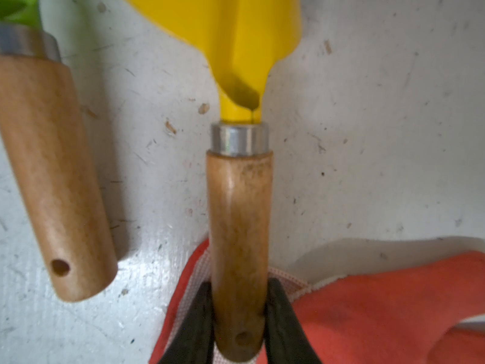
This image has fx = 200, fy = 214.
In this camera frame, is the wooden handle at x=44, y=176 above or below where the gripper is pointing, i.e. should it move up or down? Tell me briefly.
Up, in the image.
Which way must you shift to be aligned with the wooden handle at x=44, y=176: left or right? Tell me briefly.
The wooden handle at x=44, y=176? left.
Quick one: depth of the wooden handle at x=44, y=176 (m)? Tell me briefly.
The depth is 0.066m.
